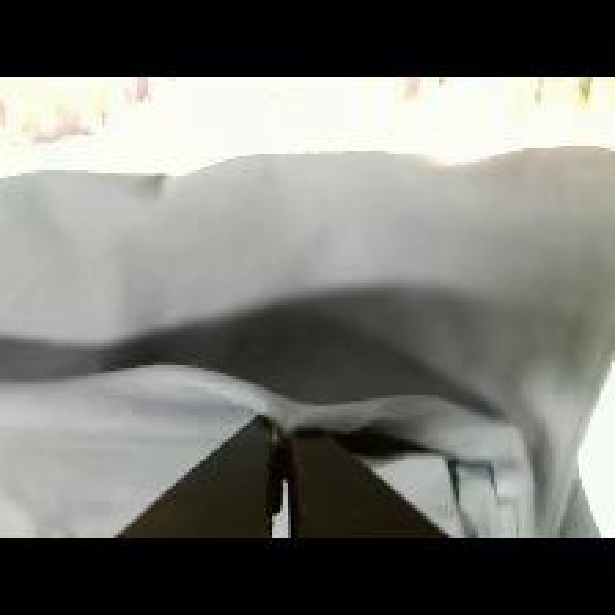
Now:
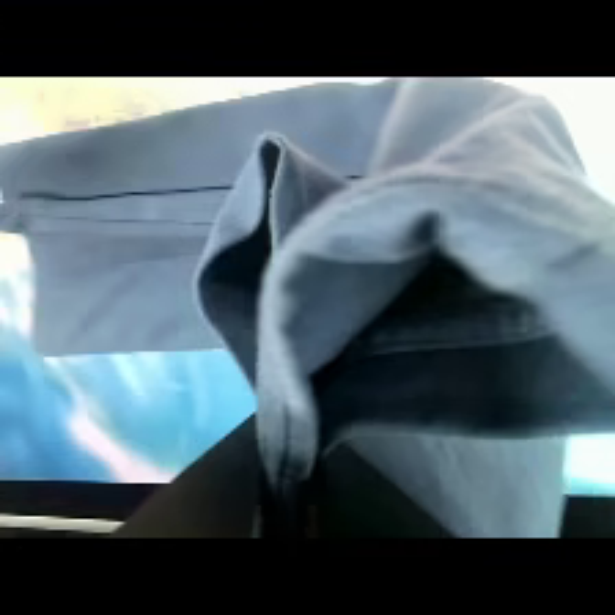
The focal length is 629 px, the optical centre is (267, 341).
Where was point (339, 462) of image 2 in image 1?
on the gripper
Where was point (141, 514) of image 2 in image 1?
on the gripper
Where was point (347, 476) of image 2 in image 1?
on the gripper
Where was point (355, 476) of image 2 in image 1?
on the gripper
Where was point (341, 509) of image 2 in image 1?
on the gripper
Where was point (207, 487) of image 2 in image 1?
on the gripper
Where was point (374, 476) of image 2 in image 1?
on the gripper
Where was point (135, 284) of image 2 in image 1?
out of view
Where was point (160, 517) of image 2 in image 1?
on the gripper
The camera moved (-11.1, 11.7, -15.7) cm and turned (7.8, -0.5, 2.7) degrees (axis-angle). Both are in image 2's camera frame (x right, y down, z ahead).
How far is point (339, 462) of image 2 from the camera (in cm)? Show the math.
In image 1: it moves with the camera, so can't triangulate
Depth by eye ≈ 15.2 cm
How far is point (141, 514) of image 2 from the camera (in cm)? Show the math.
In image 1: it moves with the camera, so can't triangulate
Depth by eye ≈ 12.9 cm
